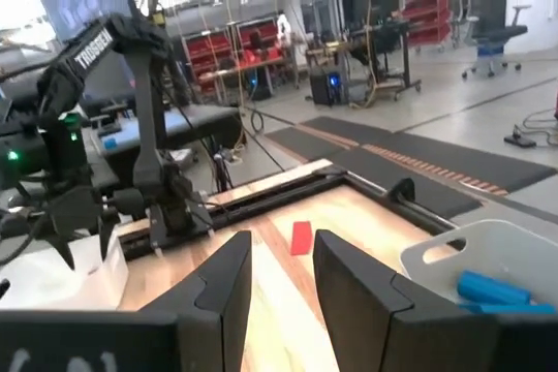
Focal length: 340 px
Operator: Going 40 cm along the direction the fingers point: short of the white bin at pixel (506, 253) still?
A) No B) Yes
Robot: A
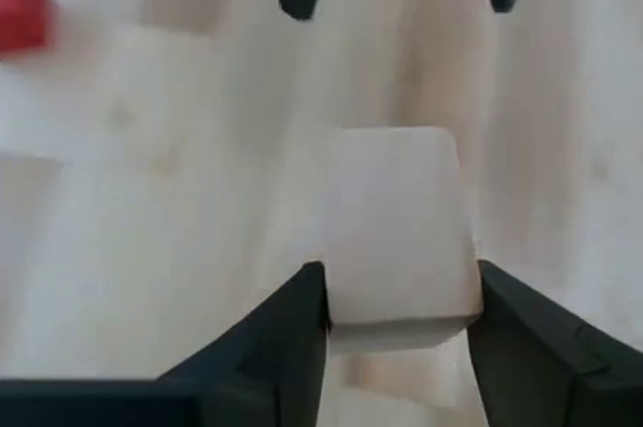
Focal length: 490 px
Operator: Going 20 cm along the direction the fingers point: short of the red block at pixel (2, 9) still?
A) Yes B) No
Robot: B
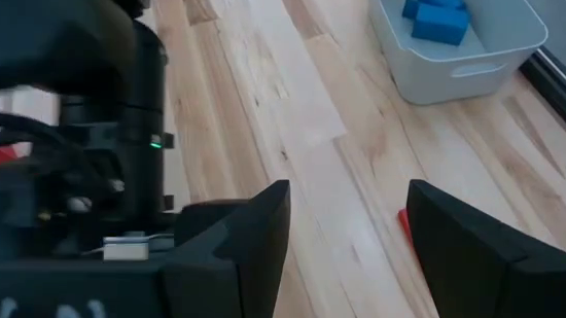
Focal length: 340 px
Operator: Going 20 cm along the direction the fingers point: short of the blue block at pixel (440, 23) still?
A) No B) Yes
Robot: B
